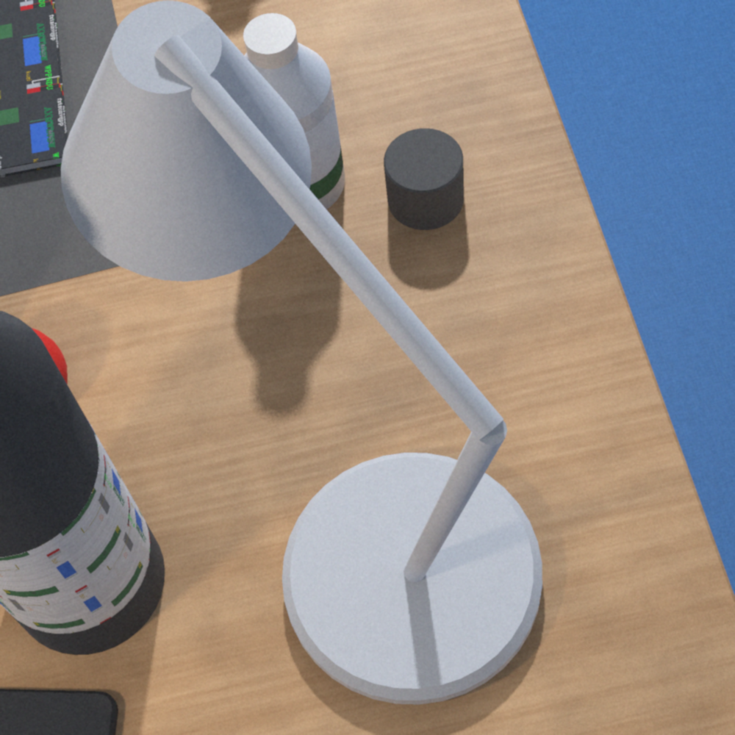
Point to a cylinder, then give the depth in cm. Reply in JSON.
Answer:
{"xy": [424, 178], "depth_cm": 85.3}

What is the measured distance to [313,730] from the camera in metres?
0.742

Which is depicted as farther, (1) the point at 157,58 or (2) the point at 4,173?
(2) the point at 4,173

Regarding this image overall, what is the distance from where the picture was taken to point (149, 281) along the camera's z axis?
34.78 inches

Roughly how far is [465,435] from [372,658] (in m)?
0.149

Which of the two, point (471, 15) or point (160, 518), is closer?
point (160, 518)

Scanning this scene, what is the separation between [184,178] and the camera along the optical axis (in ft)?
1.739

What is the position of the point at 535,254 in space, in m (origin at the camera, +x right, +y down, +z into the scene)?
(0.106, -0.071, 0.872)

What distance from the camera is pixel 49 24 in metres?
0.980

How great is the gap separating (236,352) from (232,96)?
0.350 meters

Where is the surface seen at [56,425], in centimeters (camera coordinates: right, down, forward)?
(-13.2, 2.5, 59.1)

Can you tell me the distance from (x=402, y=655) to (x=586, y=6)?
5.178ft

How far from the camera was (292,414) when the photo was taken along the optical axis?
832mm

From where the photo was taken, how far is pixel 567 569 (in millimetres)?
773

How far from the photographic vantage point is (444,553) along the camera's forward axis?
764 mm

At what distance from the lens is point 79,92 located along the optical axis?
0.961m

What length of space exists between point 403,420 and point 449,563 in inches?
4.00

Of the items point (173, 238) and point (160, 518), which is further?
point (160, 518)
